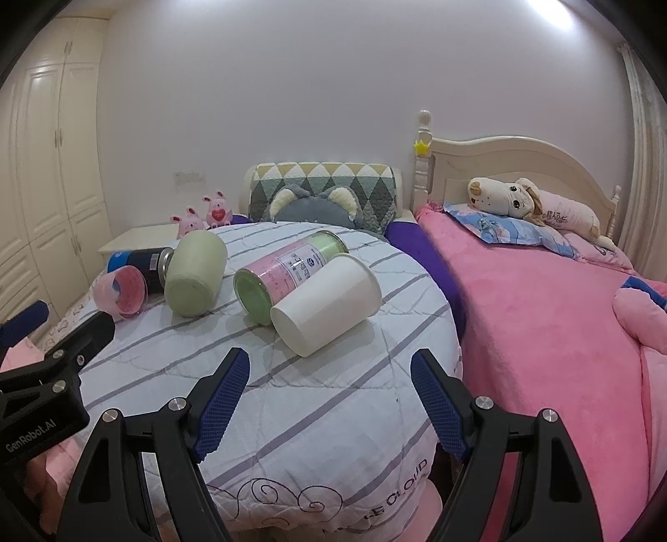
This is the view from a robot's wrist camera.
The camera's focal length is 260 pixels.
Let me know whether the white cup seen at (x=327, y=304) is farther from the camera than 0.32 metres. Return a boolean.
False
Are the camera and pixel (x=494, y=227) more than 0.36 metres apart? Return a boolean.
True
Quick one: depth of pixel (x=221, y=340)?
0.243 metres.
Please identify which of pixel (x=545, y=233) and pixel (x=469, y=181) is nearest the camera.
Pixel (x=545, y=233).
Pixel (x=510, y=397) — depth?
0.356 metres.
